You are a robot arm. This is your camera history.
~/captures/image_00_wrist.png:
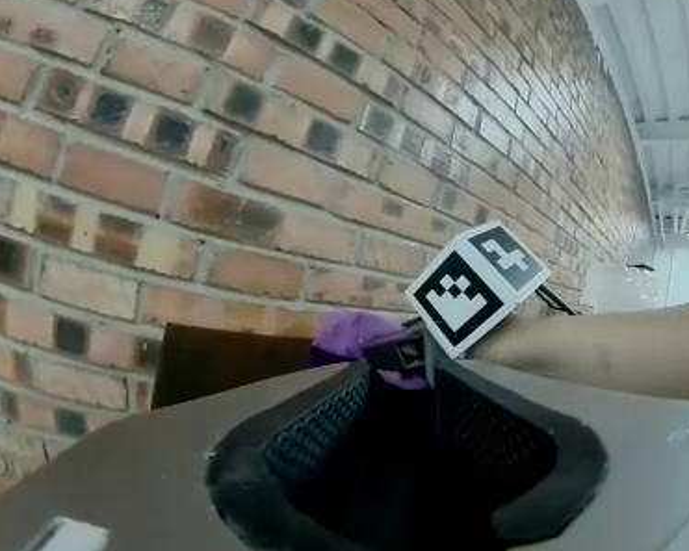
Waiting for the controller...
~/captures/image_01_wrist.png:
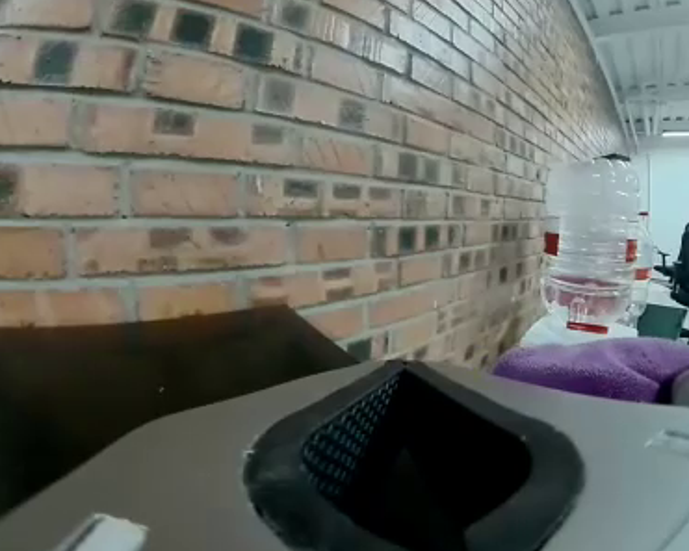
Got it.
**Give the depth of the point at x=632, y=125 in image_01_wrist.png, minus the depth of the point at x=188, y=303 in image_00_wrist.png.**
1998 millimetres

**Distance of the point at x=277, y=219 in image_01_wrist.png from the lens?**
Approximately 338 millimetres

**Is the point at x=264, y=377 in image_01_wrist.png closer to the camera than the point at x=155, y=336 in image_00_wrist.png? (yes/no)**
Yes

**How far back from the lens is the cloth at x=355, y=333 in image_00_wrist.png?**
Approximately 328 millimetres

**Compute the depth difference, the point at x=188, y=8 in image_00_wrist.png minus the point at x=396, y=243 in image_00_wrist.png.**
Approximately -212 millimetres

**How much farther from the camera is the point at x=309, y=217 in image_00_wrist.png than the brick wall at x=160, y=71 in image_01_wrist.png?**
130 millimetres

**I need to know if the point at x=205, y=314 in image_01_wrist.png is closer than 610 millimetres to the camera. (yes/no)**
Yes

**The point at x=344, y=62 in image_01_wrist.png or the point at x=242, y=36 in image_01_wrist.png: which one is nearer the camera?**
The point at x=242, y=36 in image_01_wrist.png

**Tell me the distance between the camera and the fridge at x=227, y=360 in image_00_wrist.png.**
Approximately 266 millimetres

